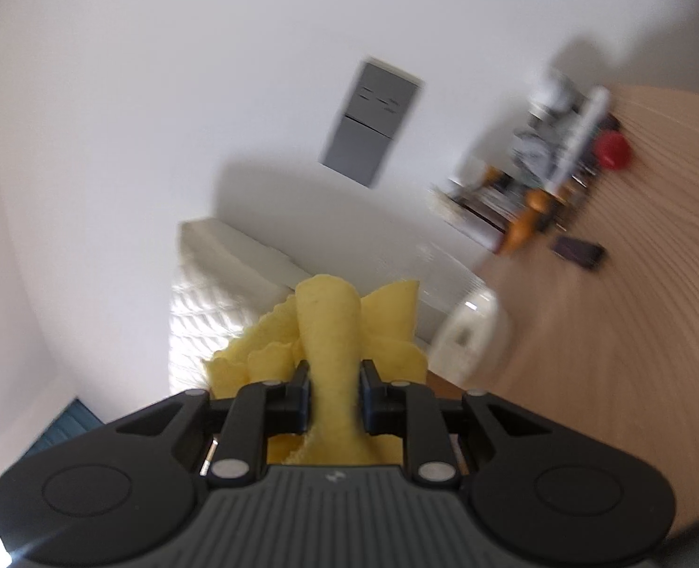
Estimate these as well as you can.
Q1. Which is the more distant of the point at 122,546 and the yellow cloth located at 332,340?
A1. The yellow cloth located at 332,340 is further away.

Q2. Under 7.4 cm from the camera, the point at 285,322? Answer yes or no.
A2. no

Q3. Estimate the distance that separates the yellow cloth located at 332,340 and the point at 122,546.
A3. 9.4 cm or so.

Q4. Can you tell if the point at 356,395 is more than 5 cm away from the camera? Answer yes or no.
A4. yes

